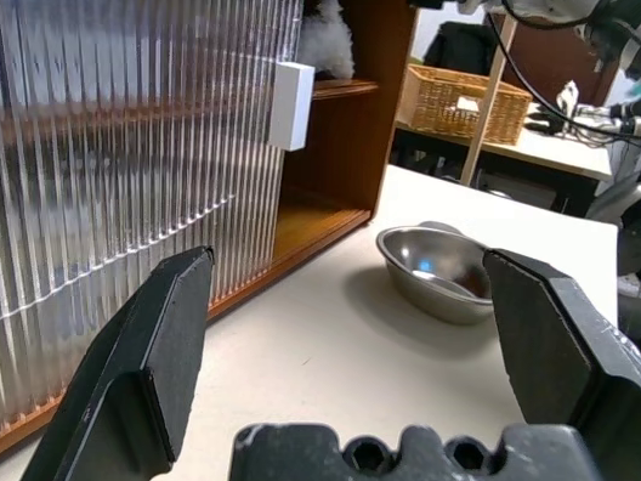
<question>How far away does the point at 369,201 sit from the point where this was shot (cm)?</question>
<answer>57.5</answer>
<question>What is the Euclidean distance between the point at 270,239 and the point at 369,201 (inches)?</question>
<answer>8.1</answer>
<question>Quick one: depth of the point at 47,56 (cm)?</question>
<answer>20.4</answer>
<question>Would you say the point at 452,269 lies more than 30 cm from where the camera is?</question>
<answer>Yes</answer>
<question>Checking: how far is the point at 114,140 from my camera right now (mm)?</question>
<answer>244</answer>
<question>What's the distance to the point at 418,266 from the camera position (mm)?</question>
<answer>474</answer>
